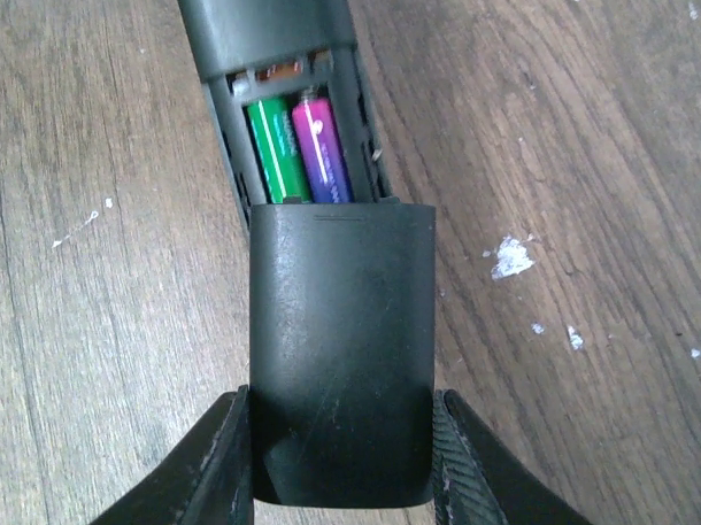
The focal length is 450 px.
Question: Would you say point <159, 169> or point <182, 4> is farther from the camera? Reply in plain English.
Answer: Given point <159, 169> and point <182, 4>, the farther one from the lens is point <159, 169>.

Question: Would you say point <385, 185> or point <61, 136> is farther from the camera? Reply in plain English.
Answer: Given point <385, 185> and point <61, 136>, the farther one from the lens is point <61, 136>.

Question: Would you say point <252, 110> or point <201, 376> is farther from the camera? Reply in plain English.
Answer: Given point <252, 110> and point <201, 376>, the farther one from the lens is point <201, 376>.

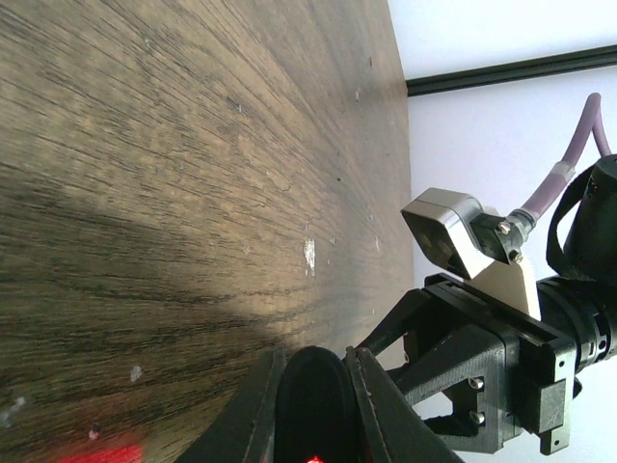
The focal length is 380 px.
Question: Would you say point <68, 108> or point <367, 319> is farther from the camera? Reply in plain English.
Answer: Given point <68, 108> and point <367, 319>, the farther one from the lens is point <367, 319>.

Question: Would you say point <143, 154> or point <280, 158> is farther from the camera? Reply in plain English.
Answer: Given point <143, 154> and point <280, 158>, the farther one from the lens is point <280, 158>.

Question: Would you say point <71, 42> or point <215, 90> is farther from the camera? Reply in plain English.
Answer: Given point <71, 42> and point <215, 90>, the farther one from the lens is point <215, 90>.

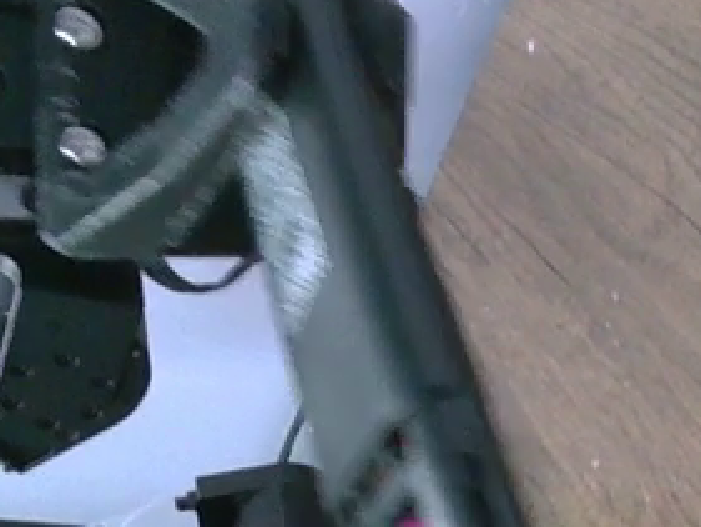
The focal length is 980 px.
Question: Would you say point <185, 318> or point <120, 176> is farther from the camera? Reply in plain English.
Answer: Given point <185, 318> and point <120, 176>, the farther one from the lens is point <185, 318>.

Question: Would you say point <482, 41> or point <96, 61> is farther from the camera? Reply in plain English.
Answer: Given point <482, 41> and point <96, 61>, the farther one from the lens is point <482, 41>.

Question: Would you say point <138, 278> or point <215, 28> is farther from the camera? Reply in plain English.
Answer: Given point <138, 278> and point <215, 28>, the farther one from the lens is point <138, 278>.

